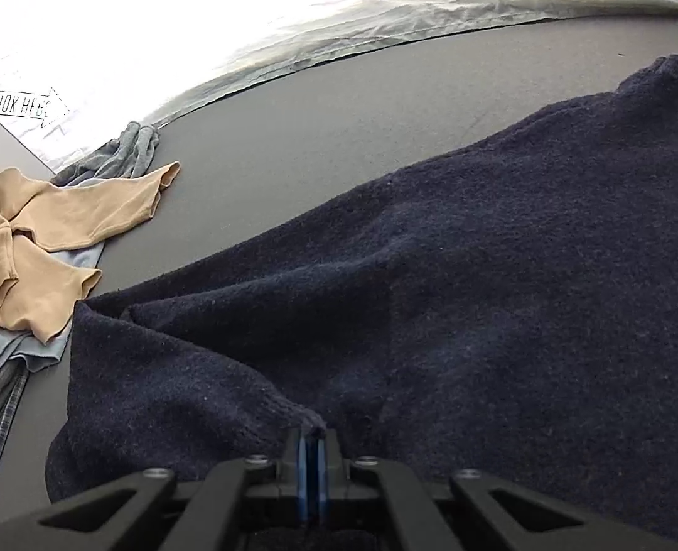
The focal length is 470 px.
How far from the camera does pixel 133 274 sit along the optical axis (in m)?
0.410

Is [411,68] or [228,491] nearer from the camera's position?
[228,491]

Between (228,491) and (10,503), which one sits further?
(10,503)

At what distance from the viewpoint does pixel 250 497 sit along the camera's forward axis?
0.286 ft

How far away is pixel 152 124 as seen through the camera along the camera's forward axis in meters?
0.599

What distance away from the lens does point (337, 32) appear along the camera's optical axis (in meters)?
0.449

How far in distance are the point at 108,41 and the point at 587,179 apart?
0.576 metres

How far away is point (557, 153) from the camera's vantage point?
236 millimetres

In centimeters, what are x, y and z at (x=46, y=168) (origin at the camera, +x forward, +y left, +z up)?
(60.7, 44.4, 17.7)

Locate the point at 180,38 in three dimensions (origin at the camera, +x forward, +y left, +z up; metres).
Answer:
(0.498, 0.187, 0.295)

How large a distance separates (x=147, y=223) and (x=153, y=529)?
43.5 cm

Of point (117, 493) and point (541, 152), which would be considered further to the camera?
point (541, 152)

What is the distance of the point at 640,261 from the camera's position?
0.180 metres

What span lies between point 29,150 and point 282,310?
615mm

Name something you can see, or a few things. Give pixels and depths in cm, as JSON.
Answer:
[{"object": "navy sweater", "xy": [525, 296], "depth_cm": 19.6}]

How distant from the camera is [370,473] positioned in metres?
0.094

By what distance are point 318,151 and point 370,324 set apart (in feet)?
0.766

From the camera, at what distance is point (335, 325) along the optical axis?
208mm
